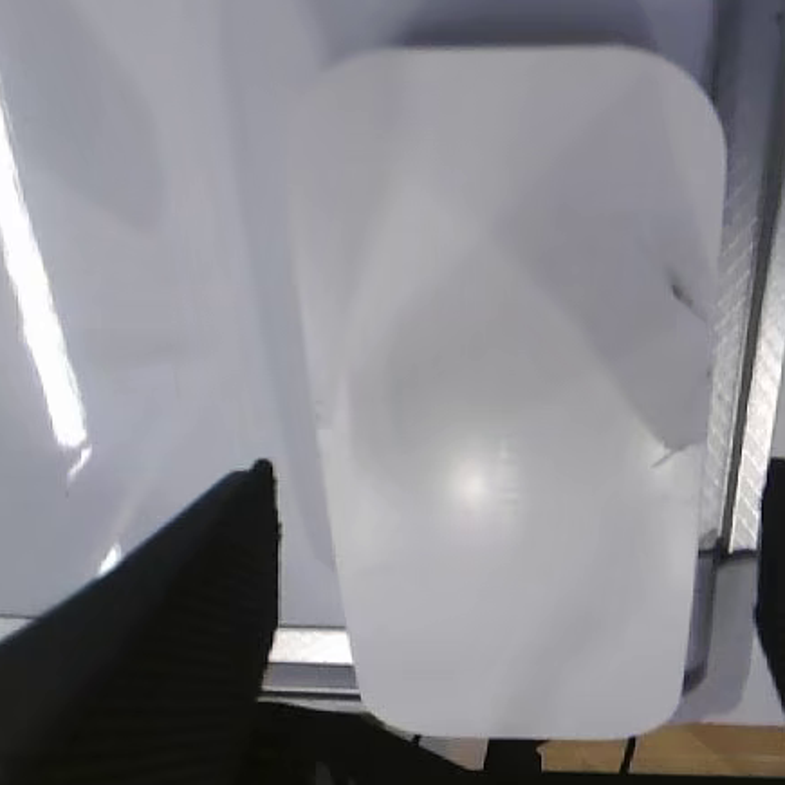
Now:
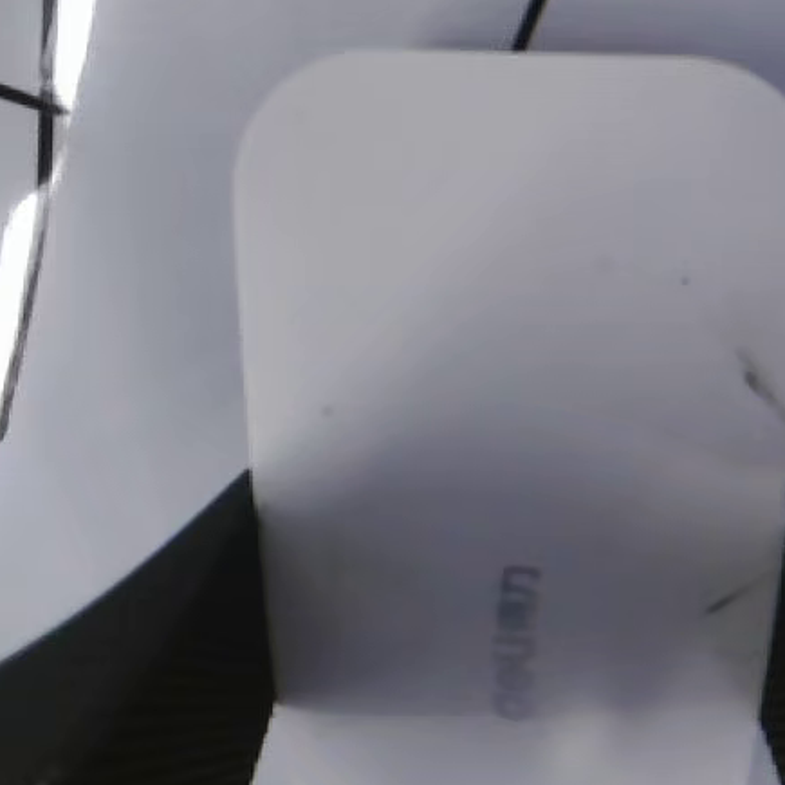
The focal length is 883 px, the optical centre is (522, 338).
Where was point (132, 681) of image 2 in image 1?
on the gripper
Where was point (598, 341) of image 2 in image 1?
out of view
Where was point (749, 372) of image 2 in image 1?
moved
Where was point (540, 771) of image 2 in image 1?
out of view
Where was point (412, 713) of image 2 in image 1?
out of view
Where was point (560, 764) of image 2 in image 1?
out of view
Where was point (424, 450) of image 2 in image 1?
out of view
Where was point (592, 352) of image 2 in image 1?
out of view
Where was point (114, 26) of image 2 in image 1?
out of view
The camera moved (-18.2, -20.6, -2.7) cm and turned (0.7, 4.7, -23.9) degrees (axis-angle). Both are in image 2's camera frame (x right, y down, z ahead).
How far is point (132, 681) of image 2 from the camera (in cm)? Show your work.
In image 1: it moves with the camera, so can't triangulate
Depth ≈ 7.3 cm
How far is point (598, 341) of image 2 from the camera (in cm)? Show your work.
In image 1: out of view, so can't triangulate
Depth ≈ 9.3 cm
